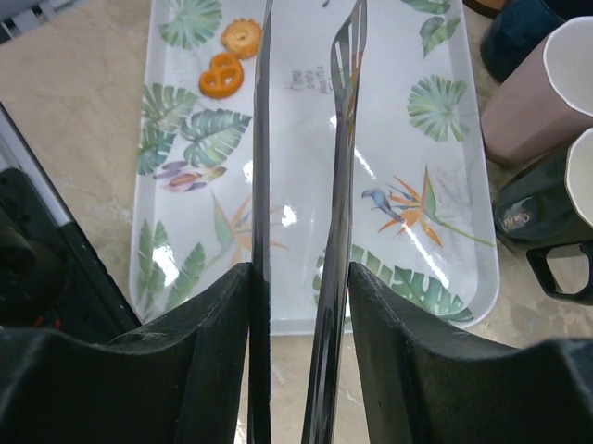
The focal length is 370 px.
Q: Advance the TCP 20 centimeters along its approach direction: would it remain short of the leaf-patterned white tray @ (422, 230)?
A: No.
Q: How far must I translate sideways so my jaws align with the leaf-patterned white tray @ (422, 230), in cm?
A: Roughly 11 centimeters right.
